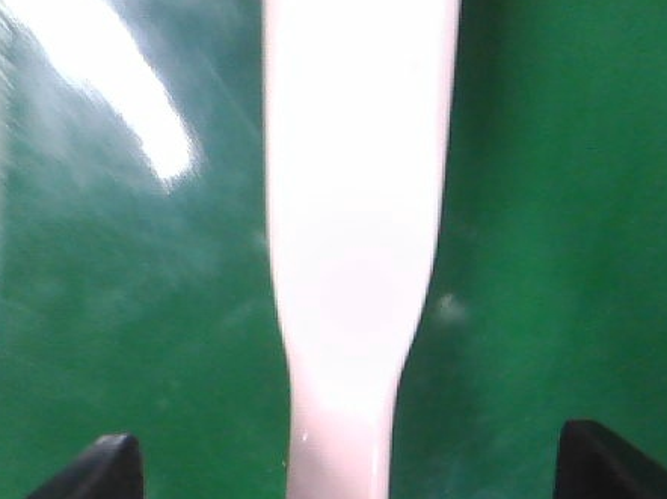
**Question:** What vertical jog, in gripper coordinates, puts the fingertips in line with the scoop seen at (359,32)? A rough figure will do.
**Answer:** The gripper should go 7 centimeters up.

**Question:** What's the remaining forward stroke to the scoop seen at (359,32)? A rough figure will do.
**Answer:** Around 7 centimeters forward.

